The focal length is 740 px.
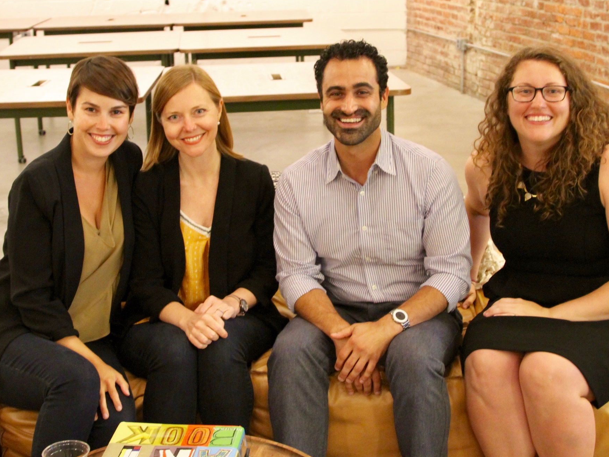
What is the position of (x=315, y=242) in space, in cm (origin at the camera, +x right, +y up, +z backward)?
(3, -4, -211)

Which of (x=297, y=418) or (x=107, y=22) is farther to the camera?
(x=107, y=22)

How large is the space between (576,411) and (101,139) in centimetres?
136

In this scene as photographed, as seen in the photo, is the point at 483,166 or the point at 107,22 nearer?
the point at 483,166

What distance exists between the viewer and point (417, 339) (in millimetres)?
1863

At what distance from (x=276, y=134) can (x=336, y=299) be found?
413 centimetres

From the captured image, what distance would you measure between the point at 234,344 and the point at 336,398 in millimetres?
304

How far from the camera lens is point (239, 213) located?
211cm

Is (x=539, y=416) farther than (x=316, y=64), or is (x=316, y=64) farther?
(x=316, y=64)

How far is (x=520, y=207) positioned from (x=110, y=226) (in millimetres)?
1116

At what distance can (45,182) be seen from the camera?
6.27 ft

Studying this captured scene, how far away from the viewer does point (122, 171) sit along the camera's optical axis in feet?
6.75

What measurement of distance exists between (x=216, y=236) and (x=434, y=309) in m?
0.64

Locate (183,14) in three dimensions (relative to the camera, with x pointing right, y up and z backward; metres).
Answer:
(-1.17, 2.06, -7.14)

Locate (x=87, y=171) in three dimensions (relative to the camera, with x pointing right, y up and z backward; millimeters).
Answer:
(-594, 154, -2025)

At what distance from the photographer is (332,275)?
213 cm

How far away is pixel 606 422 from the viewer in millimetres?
1860

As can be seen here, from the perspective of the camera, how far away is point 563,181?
6.23 feet

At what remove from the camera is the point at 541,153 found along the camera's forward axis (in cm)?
200

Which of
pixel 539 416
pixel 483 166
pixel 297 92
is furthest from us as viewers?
pixel 297 92

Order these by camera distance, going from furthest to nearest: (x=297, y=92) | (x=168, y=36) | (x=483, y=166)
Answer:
(x=168, y=36) → (x=297, y=92) → (x=483, y=166)

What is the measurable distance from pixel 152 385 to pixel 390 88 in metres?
2.16

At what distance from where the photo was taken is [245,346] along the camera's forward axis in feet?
6.50
